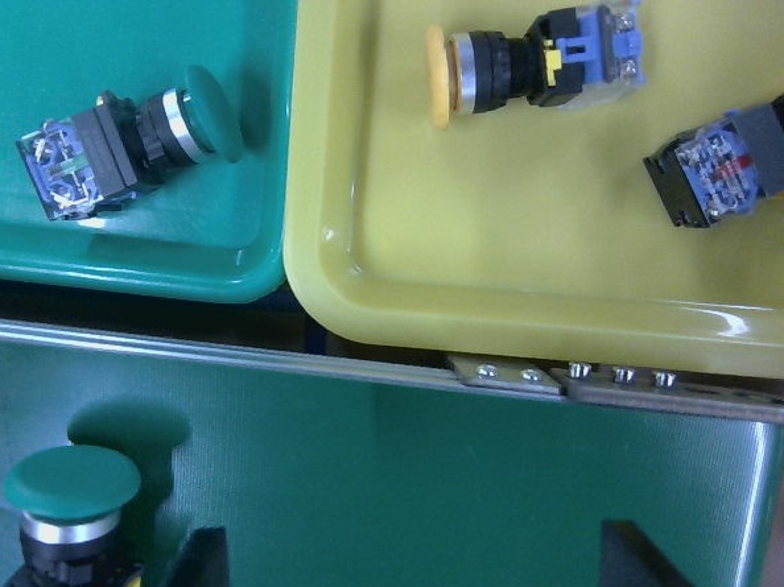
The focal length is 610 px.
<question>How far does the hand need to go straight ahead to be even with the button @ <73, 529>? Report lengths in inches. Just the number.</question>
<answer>1.2</answer>
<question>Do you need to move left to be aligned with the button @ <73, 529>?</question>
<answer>Yes.</answer>
